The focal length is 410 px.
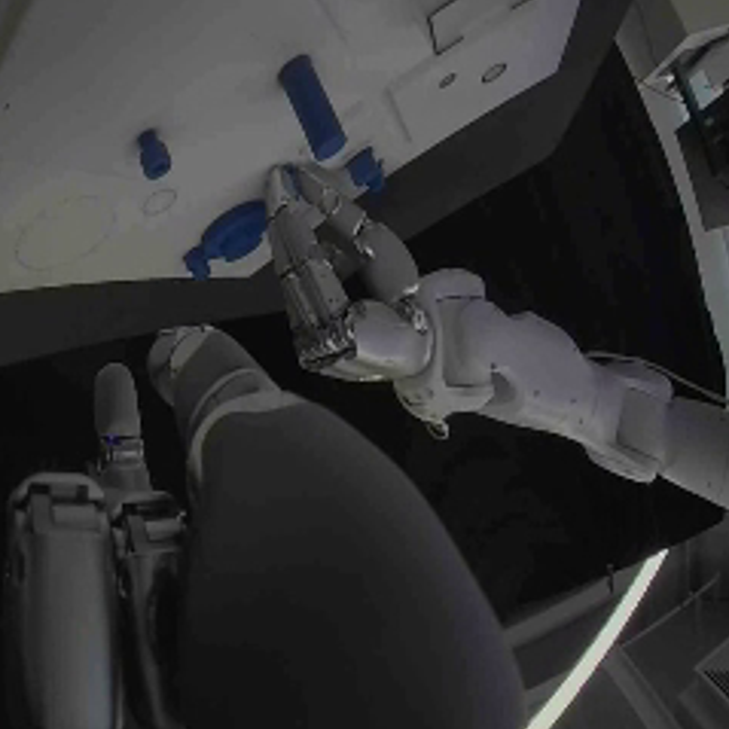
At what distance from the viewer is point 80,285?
248 mm

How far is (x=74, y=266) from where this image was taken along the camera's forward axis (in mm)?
217

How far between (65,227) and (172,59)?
0.360 feet

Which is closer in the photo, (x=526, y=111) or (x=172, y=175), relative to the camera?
(x=172, y=175)

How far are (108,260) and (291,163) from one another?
141 millimetres

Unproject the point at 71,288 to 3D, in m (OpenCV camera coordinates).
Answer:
(-0.203, -0.052, 0.242)

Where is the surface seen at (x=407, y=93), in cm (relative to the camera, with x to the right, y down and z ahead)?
(3.8, -14.9, 27.6)

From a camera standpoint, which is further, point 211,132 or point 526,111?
point 526,111

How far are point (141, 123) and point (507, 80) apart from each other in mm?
318

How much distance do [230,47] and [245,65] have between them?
1.5cm

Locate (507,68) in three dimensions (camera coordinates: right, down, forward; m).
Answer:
(0.129, -0.191, 0.317)

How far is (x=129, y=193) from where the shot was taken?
19.7cm

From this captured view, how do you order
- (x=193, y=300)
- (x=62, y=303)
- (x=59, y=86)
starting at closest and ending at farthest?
(x=59, y=86) → (x=62, y=303) → (x=193, y=300)

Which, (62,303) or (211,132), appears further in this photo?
(62,303)

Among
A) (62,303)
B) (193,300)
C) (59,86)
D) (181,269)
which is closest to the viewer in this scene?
(59,86)

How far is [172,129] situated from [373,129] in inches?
7.09

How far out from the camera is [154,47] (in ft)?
0.382

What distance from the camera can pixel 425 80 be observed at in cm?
27.0

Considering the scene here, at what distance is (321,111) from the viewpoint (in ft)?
0.572

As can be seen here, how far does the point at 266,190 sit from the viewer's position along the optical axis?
0.290 metres

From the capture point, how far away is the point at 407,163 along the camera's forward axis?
428 millimetres

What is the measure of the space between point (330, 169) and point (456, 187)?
0.365m

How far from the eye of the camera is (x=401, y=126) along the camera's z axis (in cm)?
32.6
